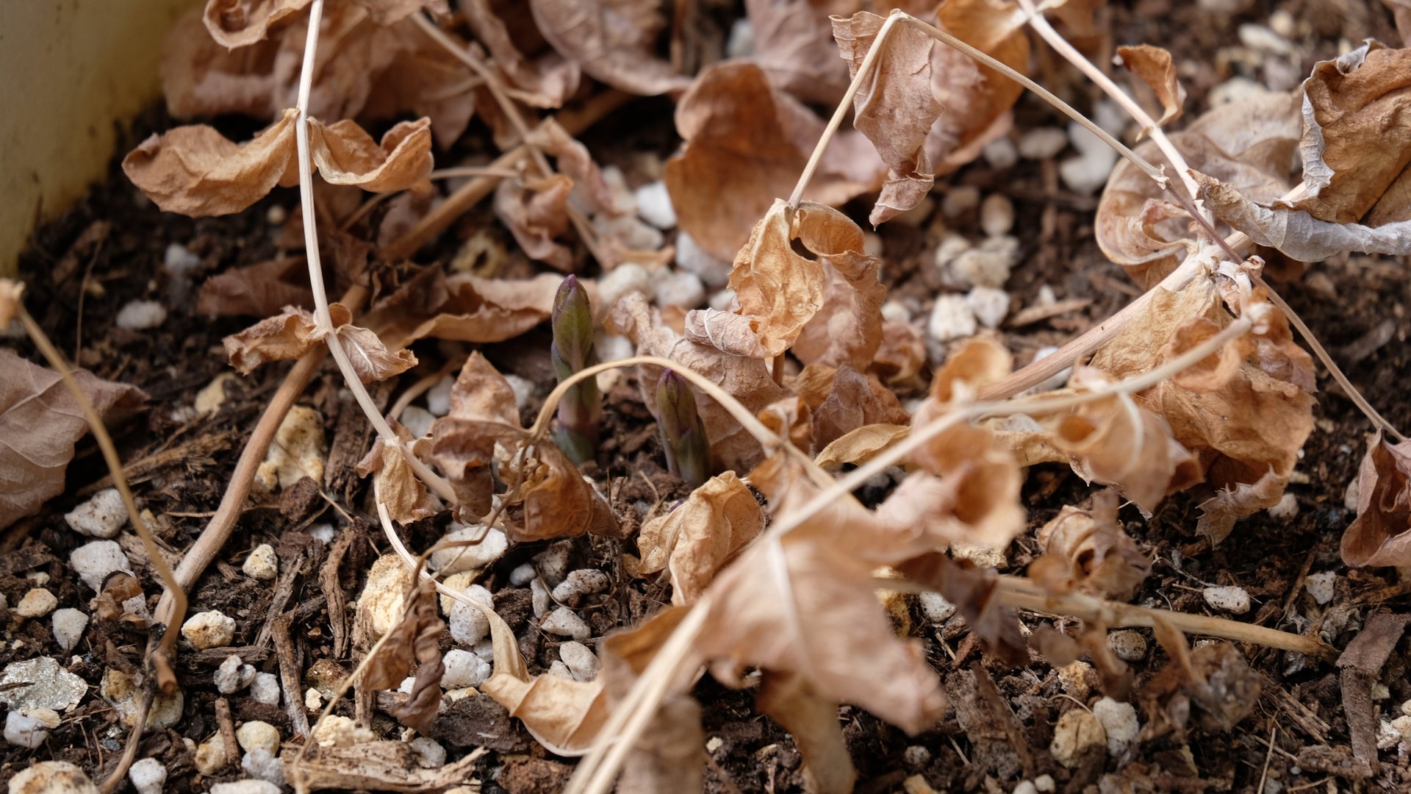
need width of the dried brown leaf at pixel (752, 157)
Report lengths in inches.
Roughly 1.2 inches
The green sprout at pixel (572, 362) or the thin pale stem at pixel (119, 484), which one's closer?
The thin pale stem
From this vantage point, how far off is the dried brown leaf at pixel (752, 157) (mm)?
Roughly 243 millimetres
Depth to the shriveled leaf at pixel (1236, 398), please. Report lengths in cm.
Roughly 18.7 centimetres
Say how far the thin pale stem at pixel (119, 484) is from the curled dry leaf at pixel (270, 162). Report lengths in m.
Roughly 0.054 metres
